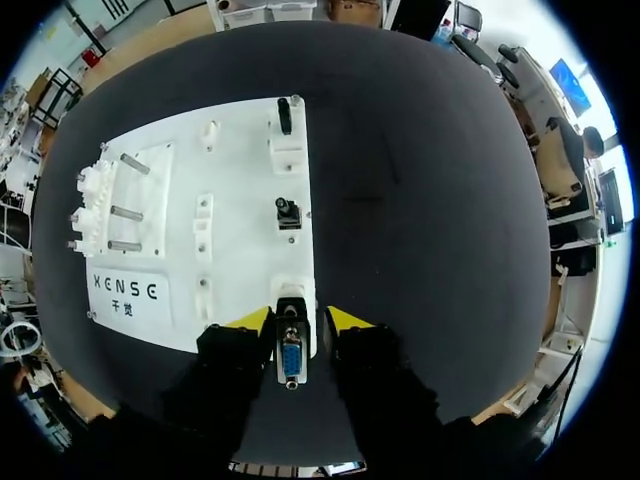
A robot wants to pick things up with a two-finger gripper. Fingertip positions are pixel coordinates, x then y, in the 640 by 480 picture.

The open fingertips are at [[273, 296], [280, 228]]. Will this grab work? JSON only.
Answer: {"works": false, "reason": "finger_hits_object"}

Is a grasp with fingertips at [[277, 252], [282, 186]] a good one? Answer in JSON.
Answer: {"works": true}

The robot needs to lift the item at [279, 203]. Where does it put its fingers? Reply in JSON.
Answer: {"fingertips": [[265, 219], [315, 219]]}

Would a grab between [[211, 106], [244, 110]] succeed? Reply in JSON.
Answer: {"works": false, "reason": "misses"}

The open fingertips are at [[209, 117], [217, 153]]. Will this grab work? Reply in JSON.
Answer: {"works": true}

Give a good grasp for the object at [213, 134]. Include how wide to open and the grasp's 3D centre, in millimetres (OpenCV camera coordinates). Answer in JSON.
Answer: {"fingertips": [[198, 133], [228, 136]], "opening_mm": 36, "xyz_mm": [-95, -99, 178]}

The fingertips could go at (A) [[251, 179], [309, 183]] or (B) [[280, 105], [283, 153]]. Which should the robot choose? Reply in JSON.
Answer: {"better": "B", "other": "misses"}

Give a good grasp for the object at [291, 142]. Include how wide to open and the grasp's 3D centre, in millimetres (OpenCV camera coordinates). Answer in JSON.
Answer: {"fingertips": [[258, 128], [314, 131]], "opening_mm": 46, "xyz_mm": [-18, -86, 158]}

